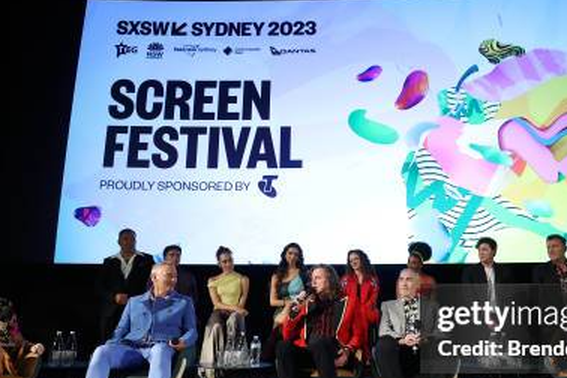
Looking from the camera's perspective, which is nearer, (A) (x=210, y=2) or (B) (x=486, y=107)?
(B) (x=486, y=107)

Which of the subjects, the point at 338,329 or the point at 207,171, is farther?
the point at 207,171

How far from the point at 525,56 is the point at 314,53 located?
7.33 feet

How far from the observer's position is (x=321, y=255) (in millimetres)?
4881

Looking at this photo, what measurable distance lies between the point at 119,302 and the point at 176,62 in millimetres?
2664

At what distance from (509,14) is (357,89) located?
181cm

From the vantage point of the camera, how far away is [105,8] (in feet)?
19.2

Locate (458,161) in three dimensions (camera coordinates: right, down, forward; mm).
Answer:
(1773, -282, 4749)

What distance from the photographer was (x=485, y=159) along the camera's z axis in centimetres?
469

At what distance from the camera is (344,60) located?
5309 millimetres

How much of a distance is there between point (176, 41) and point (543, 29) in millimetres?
3960

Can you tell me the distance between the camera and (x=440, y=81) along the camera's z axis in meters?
5.04

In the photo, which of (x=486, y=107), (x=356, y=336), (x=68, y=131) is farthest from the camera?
(x=68, y=131)

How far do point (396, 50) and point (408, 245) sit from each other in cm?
213

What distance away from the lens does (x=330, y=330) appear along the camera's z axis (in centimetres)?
331

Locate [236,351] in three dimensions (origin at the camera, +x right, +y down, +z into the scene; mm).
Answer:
(-332, 1169, 3436)

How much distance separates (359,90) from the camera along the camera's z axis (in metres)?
5.19

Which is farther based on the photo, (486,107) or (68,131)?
(68,131)

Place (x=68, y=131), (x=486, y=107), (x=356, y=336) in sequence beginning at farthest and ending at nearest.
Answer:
(x=68, y=131) → (x=486, y=107) → (x=356, y=336)

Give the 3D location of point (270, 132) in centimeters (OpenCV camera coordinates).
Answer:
(-12, -59, 521)

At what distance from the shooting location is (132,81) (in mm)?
5510

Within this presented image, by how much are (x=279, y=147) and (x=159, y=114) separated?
1.32 m

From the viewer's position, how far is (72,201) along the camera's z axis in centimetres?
525
